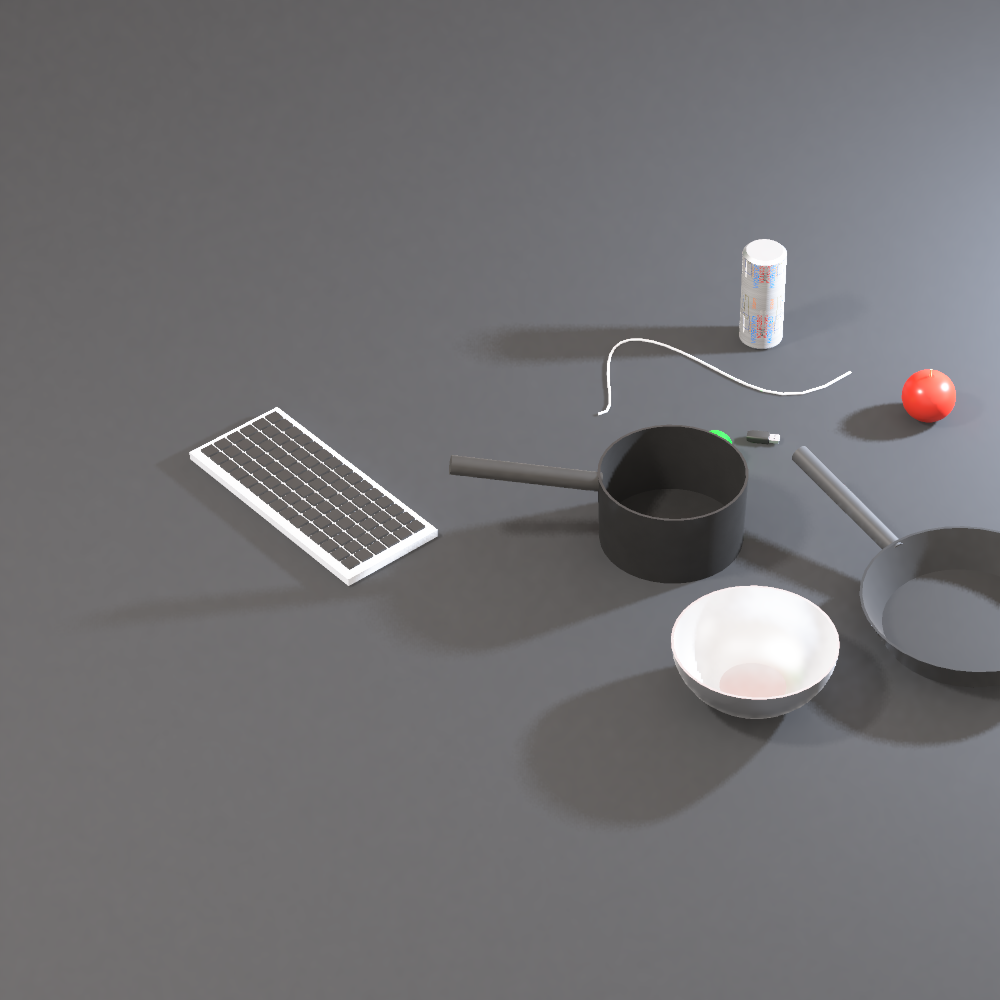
Pixel x=815, y=816 closer than the can at x=762, y=294?
Yes.
How far back from the lens is pixel x=758, y=949?
3.19 m.
What is the depth value of the keyboard at x=313, y=495?
3.71 m.
Depth ordering question: the bowl at x=754, y=650 in front of pixel x=942, y=283 relative to the camera?
Yes.
camera to the pot at x=653, y=499 distance pls
3.71 m.
I want to know how far pixel x=903, y=622 is from the camera.
3.55 m.
